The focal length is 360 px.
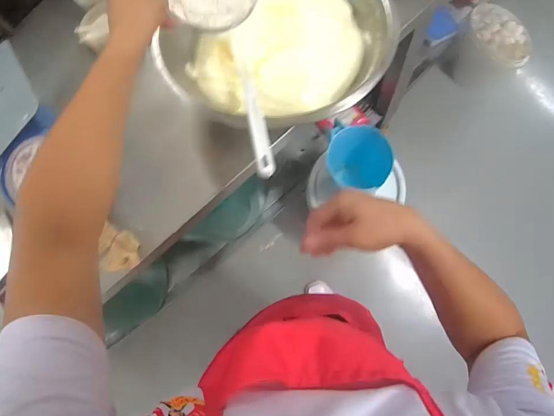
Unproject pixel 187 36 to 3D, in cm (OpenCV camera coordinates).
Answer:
(-16.2, -32.2, 59.9)

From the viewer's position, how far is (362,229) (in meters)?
0.38

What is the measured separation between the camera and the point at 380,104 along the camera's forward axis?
1.27 m

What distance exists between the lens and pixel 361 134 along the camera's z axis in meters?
0.83

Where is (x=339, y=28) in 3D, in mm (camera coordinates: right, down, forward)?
(122, -321, 585)

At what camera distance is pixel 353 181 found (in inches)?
34.39

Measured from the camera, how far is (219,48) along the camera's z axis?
0.59 metres

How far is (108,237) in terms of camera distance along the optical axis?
23.33 inches

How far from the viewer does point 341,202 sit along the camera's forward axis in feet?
1.30

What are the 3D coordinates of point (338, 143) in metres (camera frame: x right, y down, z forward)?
(0.152, -0.154, 0.856)

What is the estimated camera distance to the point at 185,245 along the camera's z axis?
118.0 cm

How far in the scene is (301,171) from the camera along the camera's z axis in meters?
1.35
